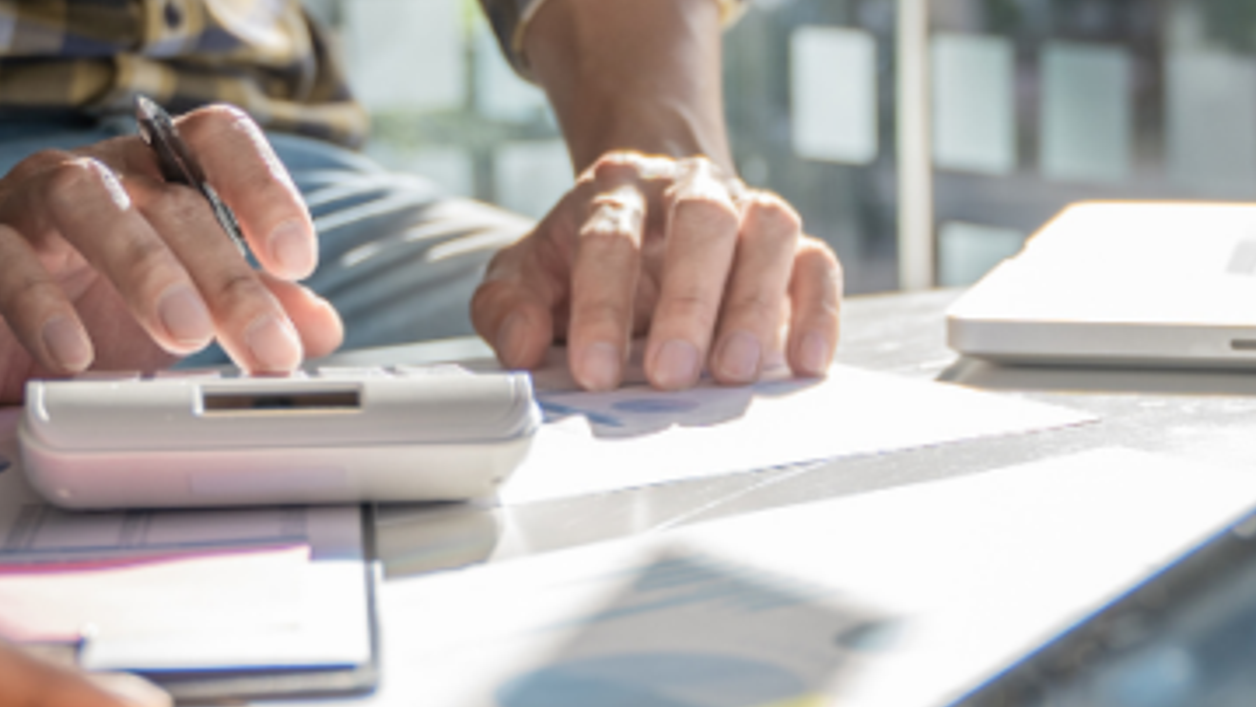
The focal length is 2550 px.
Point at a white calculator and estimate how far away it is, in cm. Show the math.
Location: (278, 439)
Edge pixels: (22, 446), (540, 428)
Size in the image = sqrt((540 - 22)^2 + (446 - 428)^2) = 518 px
Physical size: about 11.2 cm
Depth = focal length * physical size / size in the image = 2550 * 11.2 / 518 = 55.1 cm
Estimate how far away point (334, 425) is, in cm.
55.3
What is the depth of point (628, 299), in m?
0.71
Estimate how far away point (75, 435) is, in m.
0.55
